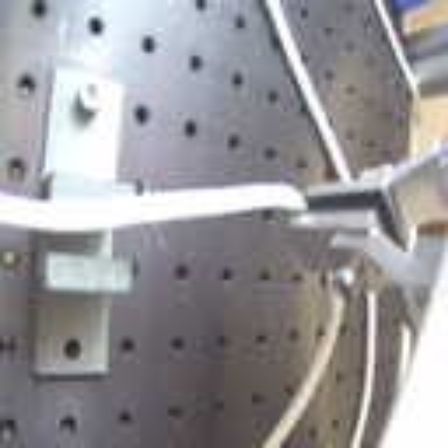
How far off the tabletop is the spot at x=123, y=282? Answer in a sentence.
Measured up from the tabletop, the spot at x=123, y=282 is at 0.029 meters.

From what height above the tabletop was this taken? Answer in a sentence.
The camera is 0.142 meters above the tabletop.

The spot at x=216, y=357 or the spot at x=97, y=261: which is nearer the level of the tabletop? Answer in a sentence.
The one that's lower is the spot at x=216, y=357.

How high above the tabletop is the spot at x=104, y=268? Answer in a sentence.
Measured up from the tabletop, the spot at x=104, y=268 is at 0.028 meters.

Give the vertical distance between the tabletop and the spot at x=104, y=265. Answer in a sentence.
Relative to the tabletop, the height of the spot at x=104, y=265 is 0.028 meters.

